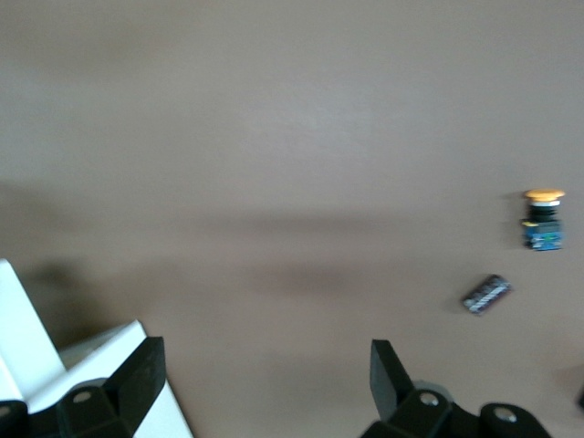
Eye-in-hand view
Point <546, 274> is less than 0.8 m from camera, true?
yes

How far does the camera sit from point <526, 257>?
I'd estimate 50.1 cm.

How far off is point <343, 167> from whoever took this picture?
50.0 cm.

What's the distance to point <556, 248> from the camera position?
Close to 46.9 cm.

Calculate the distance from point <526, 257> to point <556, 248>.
~4.0 cm

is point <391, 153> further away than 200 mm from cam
yes

